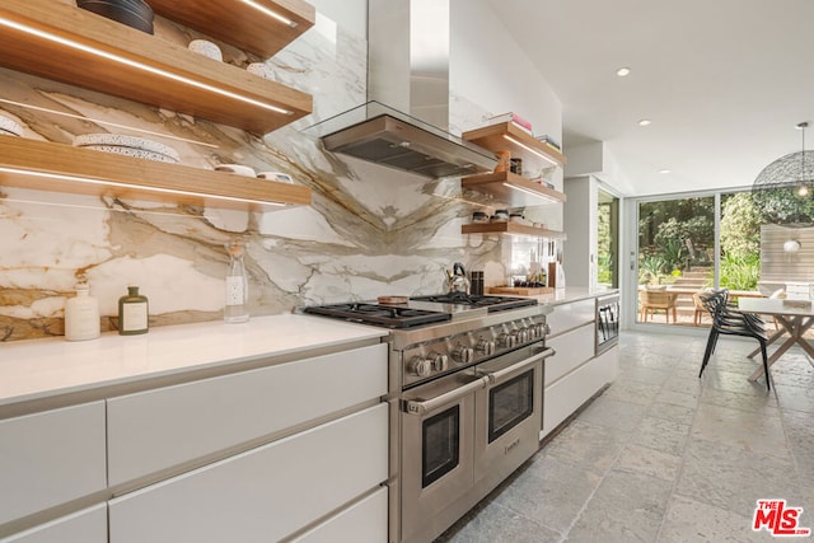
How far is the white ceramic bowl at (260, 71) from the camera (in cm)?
135.1
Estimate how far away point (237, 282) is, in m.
1.514
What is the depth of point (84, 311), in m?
1.129
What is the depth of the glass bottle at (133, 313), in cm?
122.2
